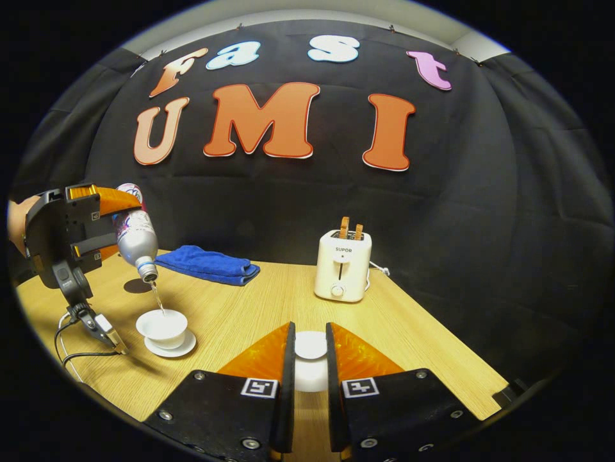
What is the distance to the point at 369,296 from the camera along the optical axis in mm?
490

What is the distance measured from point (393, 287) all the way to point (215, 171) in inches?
27.83

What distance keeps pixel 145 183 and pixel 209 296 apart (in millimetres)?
636

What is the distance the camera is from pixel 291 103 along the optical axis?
1.768 feet

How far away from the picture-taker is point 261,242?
2.269ft

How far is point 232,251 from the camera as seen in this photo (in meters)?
0.712

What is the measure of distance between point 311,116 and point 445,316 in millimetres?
894

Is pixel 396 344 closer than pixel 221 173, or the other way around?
pixel 396 344

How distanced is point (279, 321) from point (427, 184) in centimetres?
61.8

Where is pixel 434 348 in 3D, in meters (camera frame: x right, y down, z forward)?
(0.227, 0.235, 0.255)

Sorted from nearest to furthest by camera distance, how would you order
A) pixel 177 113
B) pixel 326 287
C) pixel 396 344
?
pixel 396 344 < pixel 326 287 < pixel 177 113

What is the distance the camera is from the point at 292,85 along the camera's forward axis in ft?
1.691

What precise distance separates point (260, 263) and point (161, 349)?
52.2 centimetres

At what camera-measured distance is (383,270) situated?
2.217ft

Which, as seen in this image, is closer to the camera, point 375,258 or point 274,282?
point 274,282

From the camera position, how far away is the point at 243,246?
0.701 m

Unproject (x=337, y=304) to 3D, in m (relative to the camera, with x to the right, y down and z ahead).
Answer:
(0.072, 0.196, 0.453)

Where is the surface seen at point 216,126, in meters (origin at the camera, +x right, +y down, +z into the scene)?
(-0.312, -0.414, 0.574)

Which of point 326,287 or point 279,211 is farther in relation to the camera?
point 279,211

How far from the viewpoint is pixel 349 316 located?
0.398m

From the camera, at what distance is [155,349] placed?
18.8 centimetres

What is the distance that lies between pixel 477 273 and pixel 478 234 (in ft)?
0.476

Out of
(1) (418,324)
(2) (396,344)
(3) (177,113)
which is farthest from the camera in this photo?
(3) (177,113)
